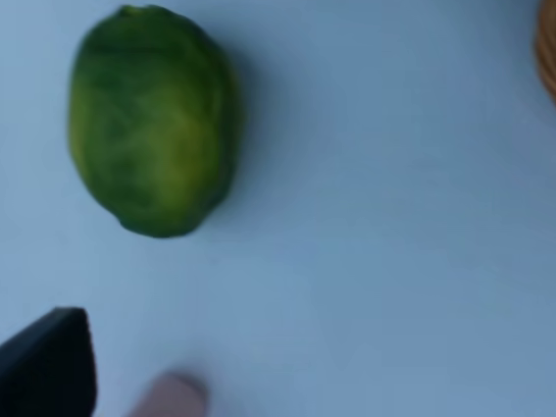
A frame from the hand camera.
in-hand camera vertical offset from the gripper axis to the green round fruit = 0.013 meters up.
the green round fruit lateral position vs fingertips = 0.059 meters to the left.
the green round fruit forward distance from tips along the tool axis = 0.106 meters.
